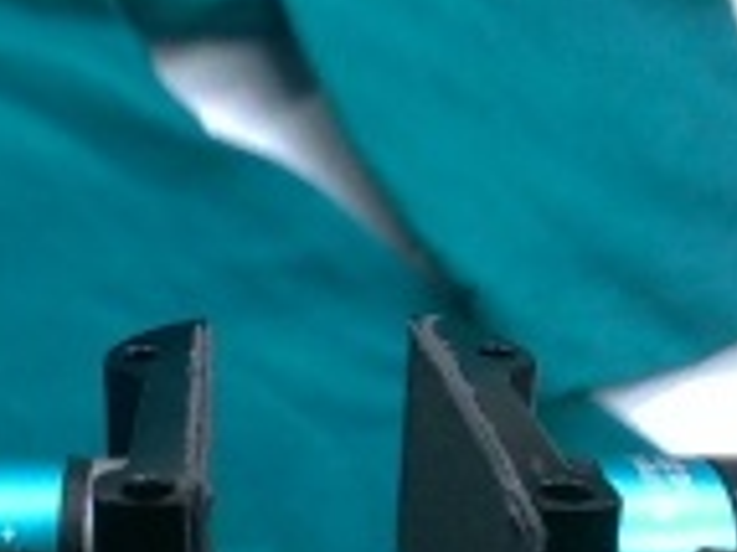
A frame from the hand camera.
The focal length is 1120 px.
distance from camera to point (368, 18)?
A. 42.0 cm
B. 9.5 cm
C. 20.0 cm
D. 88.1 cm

C.

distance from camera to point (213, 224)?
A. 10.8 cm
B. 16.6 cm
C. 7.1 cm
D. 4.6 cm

B.

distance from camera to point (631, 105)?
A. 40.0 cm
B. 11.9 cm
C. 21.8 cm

C.

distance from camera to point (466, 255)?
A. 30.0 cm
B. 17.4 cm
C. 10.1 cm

B.

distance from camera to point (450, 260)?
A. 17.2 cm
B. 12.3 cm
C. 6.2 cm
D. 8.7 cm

A.

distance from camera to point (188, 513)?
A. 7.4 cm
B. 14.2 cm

A.

